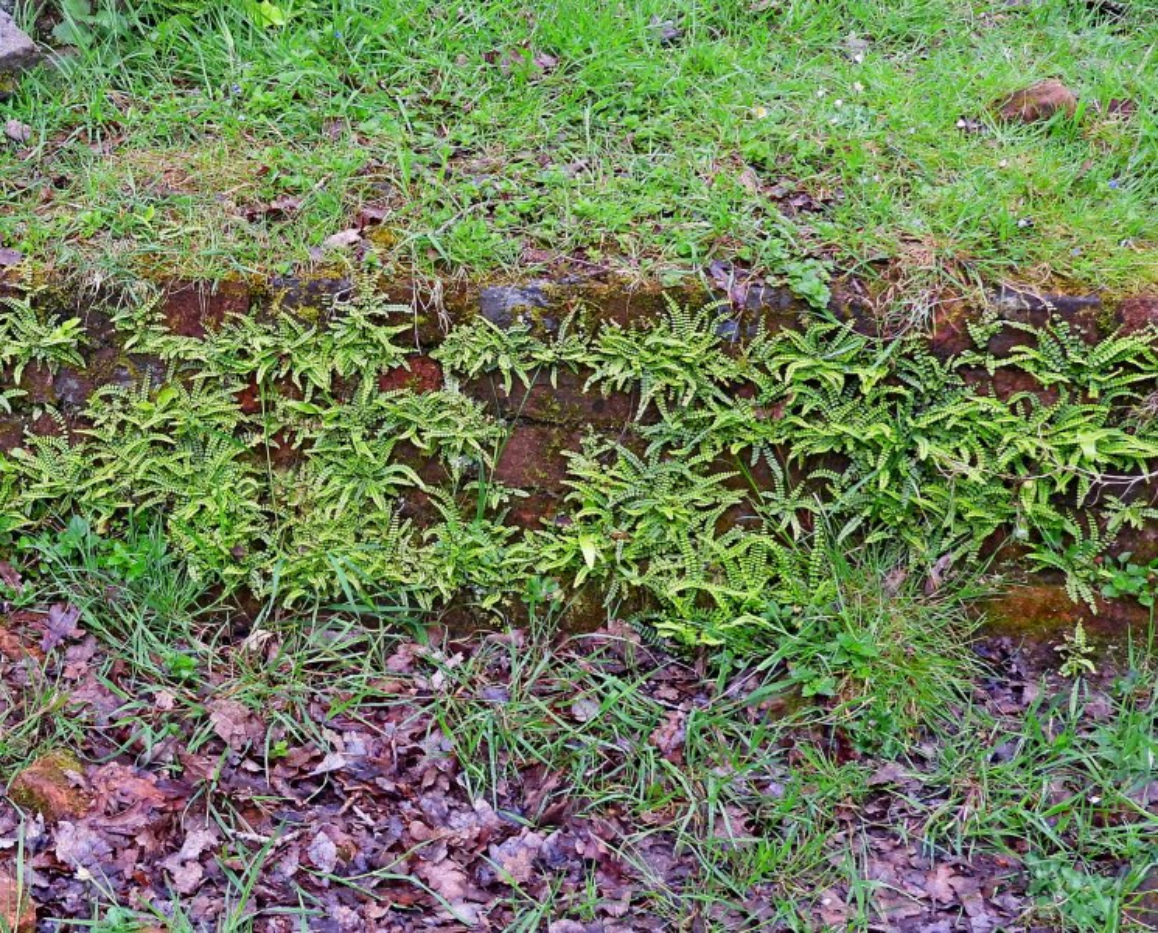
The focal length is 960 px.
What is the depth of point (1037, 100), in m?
3.883
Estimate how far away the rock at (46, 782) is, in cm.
273.6
